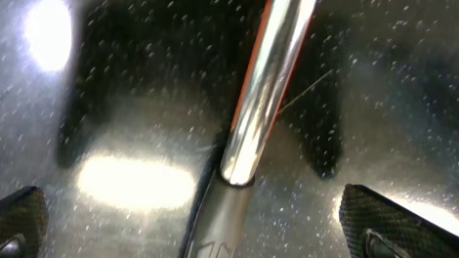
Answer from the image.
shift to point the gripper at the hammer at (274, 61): Right by 2.1 cm, up by 4.1 cm.
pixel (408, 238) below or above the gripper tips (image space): Below.
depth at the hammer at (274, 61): 8.5 cm.
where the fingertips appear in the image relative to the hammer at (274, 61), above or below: Below.
